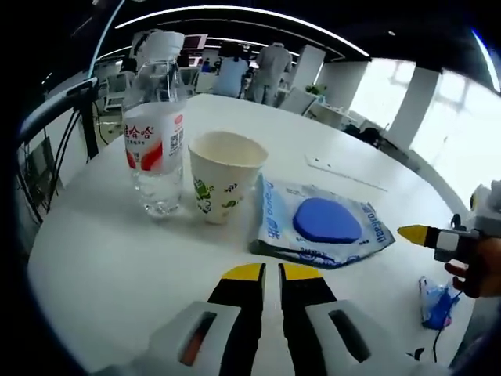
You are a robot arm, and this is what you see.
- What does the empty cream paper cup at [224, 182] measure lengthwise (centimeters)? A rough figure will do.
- Roughly 9 cm.
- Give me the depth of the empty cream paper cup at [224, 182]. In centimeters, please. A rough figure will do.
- Roughly 13 cm.
